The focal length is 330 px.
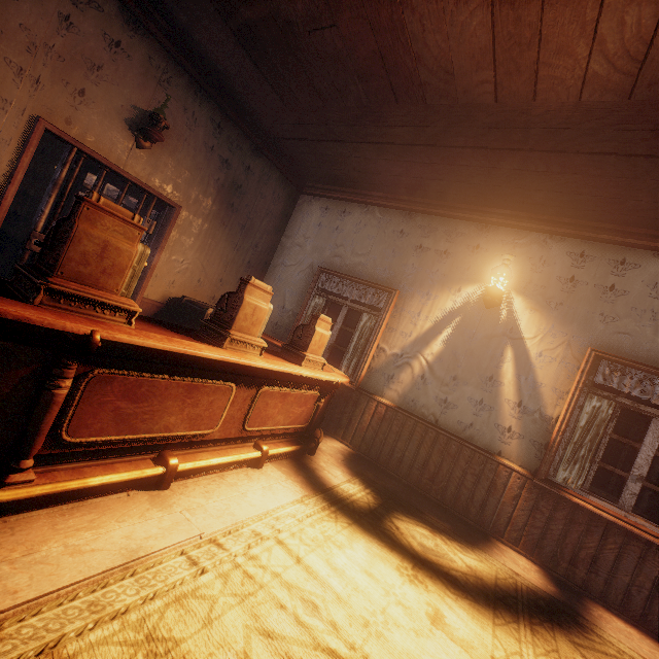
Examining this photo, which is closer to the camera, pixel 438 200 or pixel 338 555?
pixel 338 555

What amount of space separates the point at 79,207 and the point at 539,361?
4.60 m

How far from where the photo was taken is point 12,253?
489 cm

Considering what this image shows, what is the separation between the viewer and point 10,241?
4824mm

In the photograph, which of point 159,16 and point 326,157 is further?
point 326,157

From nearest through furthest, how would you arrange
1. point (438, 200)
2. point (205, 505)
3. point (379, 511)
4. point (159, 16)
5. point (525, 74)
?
1. point (205, 505)
2. point (525, 74)
3. point (379, 511)
4. point (159, 16)
5. point (438, 200)

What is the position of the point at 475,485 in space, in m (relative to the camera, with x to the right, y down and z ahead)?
(1.78, 1.91, 4.03)

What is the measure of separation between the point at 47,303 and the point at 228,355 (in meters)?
1.03

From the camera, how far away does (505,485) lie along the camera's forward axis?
3.89m

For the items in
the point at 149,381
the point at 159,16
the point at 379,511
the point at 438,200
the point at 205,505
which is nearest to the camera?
the point at 149,381

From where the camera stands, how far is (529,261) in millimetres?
4328

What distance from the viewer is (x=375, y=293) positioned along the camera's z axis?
528 centimetres

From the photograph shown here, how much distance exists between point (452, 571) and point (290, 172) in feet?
20.1

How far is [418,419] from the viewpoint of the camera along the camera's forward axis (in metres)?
4.50

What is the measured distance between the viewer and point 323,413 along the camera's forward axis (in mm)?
4133

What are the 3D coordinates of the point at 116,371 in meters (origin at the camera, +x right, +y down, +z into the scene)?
(-1.16, 0.23, 1.79)

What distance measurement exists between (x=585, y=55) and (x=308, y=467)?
13.8ft

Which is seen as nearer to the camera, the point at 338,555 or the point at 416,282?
the point at 338,555

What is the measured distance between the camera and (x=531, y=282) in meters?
4.26

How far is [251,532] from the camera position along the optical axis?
7.03 ft

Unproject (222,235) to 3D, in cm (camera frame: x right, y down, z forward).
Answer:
(-175, -154, 540)

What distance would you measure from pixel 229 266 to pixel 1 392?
4.48 meters

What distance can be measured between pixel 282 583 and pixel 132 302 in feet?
5.88
